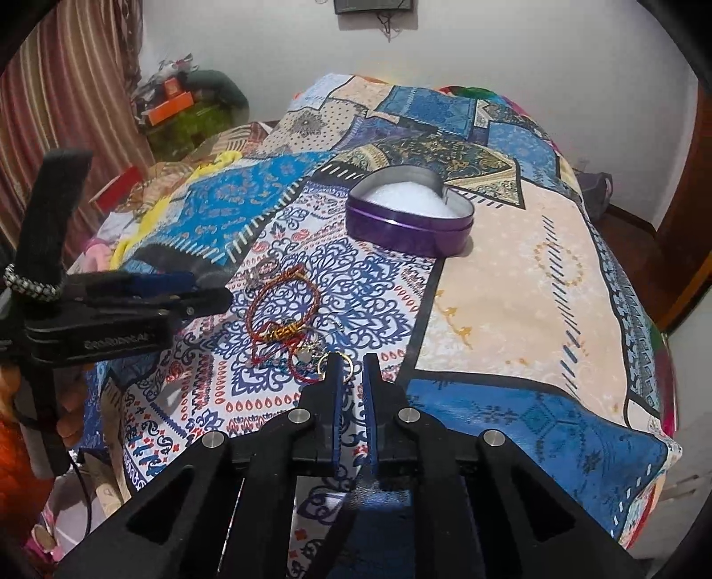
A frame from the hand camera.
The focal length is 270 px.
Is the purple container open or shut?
The purple container is open.
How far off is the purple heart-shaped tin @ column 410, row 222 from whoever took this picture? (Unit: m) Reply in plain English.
The purple heart-shaped tin @ column 410, row 222 appears at a camera distance of 0.185 m.
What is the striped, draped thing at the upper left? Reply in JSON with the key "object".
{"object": "curtain"}
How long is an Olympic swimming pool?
An Olympic swimming pool is 50 metres long.
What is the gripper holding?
Nothing
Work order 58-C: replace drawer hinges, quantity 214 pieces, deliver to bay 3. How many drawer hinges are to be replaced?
214 pieces
